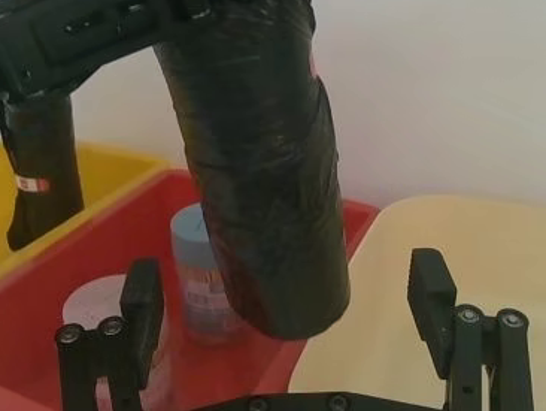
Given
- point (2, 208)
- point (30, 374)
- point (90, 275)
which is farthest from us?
point (2, 208)

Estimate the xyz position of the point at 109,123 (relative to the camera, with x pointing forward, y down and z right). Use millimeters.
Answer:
(535, -76, -151)

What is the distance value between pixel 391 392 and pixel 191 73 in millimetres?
267

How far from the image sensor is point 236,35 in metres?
0.139

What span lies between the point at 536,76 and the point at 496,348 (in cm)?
25.9

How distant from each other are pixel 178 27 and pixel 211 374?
0.271 meters

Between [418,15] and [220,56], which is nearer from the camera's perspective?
[220,56]

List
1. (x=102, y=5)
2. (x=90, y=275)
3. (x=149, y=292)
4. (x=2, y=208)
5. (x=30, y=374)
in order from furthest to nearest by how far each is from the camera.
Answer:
(x=2, y=208) > (x=90, y=275) > (x=30, y=374) > (x=149, y=292) > (x=102, y=5)

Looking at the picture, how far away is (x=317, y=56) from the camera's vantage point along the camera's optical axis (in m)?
0.415

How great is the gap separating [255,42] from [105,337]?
8.2cm

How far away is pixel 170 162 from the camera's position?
51.9cm

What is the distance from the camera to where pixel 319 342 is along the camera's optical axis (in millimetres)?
279

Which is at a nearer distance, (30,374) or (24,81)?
(24,81)

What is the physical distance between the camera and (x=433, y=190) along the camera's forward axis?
0.421 metres

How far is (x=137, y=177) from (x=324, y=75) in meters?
0.162

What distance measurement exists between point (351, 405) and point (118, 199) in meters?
0.331

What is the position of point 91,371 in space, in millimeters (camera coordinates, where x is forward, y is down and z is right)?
(142, 39, -43)

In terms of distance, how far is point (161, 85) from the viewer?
0.487 m

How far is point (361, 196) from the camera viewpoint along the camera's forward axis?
17.78 inches

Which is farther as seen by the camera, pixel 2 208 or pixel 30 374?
pixel 2 208

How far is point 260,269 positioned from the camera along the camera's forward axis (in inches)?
7.12

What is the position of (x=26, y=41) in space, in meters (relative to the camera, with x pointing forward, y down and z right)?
(0.126, -0.036, -0.055)

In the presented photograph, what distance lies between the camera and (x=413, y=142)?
0.412 m
